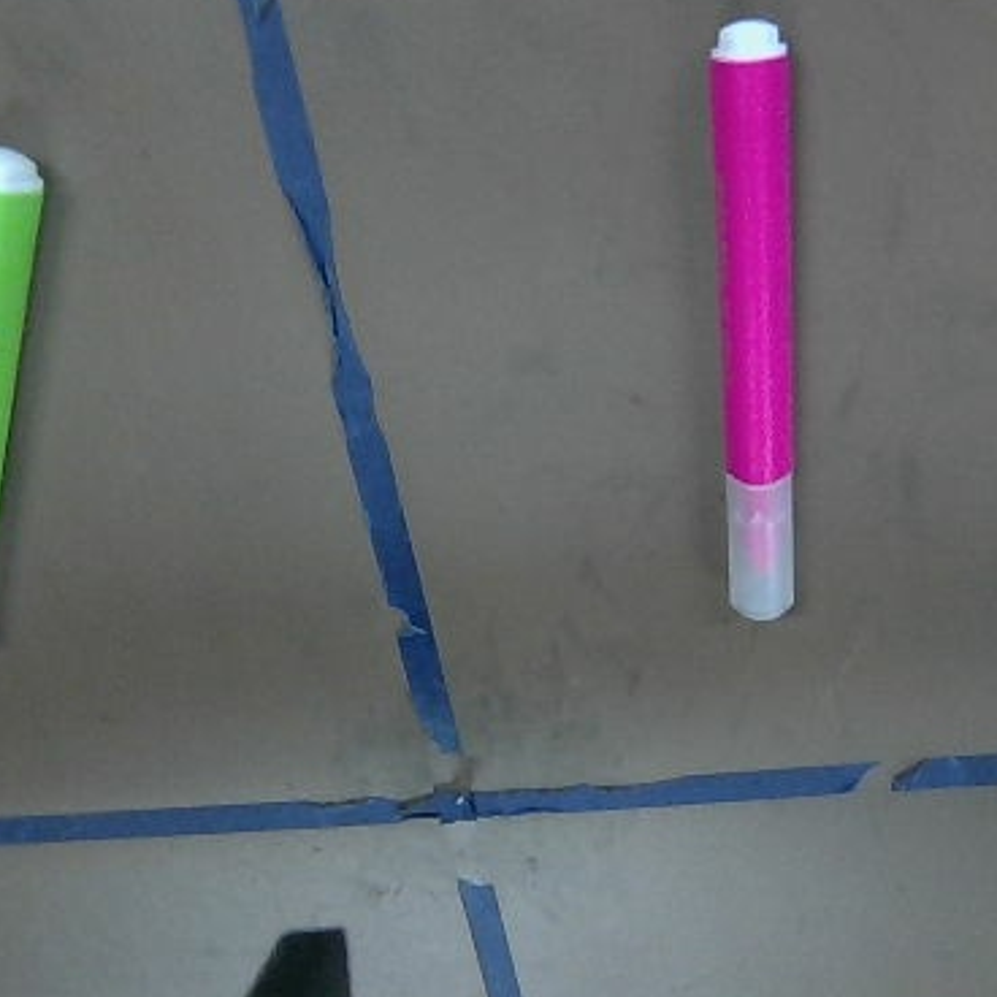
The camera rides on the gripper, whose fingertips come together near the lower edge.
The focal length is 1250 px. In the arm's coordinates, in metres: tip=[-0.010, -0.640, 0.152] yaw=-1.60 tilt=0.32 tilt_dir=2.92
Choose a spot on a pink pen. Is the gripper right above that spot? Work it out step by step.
Pink pen: pixel (751, 66)
Spot straight below the gripper: (724, 509)
Gap right in the picture ≈ 0.004 m
Gap up in the picture ≈ 0.099 m
Picture right, in the arm's axes = (cos(yaw), sin(yaw)) = (cos(-1.60), sin(-1.60)) = (-0.029, -1.000)
Picture up, in the arm's axes = (-sin(yaw), cos(yaw)) = (1.000, -0.029)
Move = gap right × picture right + gap up × picture up = 0.004 × (-0.029, -1.000) + 0.099 × (1.000, -0.029) = (0.099, -0.007) m
New position = tip + move = (-0.010, -0.640) + (0.099, -0.007) = (0.089, -0.647) m
Length of the move = √(0.099² + (-0.007)²) = 0.099 m
Lined up (within 0.02 m)? 0.099 ≥ 0.02, so no
